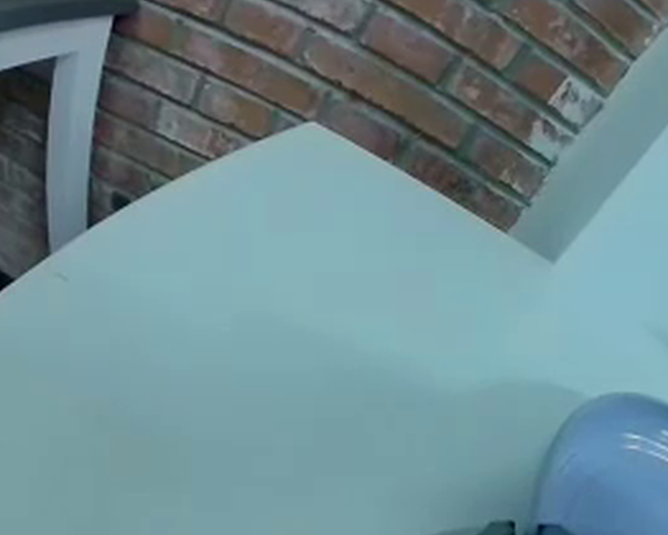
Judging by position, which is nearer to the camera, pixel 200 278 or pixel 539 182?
pixel 200 278

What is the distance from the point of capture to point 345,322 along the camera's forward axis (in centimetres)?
17.6

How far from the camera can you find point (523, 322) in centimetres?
23.0

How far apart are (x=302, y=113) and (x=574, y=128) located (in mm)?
356

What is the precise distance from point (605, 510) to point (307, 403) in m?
0.13

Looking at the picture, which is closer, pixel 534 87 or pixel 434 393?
pixel 434 393

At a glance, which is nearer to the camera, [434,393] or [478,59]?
[434,393]

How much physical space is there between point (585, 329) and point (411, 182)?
19.5 centimetres

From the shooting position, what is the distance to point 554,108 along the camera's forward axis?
42.7 cm

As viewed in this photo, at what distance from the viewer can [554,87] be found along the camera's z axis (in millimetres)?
417

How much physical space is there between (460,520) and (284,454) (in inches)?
2.50

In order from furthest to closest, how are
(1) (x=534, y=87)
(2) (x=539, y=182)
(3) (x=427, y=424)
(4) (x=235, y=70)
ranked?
(4) (x=235, y=70) → (2) (x=539, y=182) → (1) (x=534, y=87) → (3) (x=427, y=424)

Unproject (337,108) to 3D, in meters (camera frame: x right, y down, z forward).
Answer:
(-0.004, -0.206, 0.523)

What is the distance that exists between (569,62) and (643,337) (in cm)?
34.9

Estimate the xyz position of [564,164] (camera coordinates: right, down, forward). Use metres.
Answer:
(0.276, -0.145, 0.431)

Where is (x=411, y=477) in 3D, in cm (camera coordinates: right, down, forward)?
(2.2, 7.3, 12.2)

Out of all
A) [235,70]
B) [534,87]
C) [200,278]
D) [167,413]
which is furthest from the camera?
[235,70]

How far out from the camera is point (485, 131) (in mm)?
473

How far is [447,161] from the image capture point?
1.664 ft

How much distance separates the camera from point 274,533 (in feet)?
0.32

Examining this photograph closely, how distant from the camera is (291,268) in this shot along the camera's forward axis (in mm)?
192

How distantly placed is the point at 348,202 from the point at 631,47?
1.355 ft

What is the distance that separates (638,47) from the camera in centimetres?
35.2
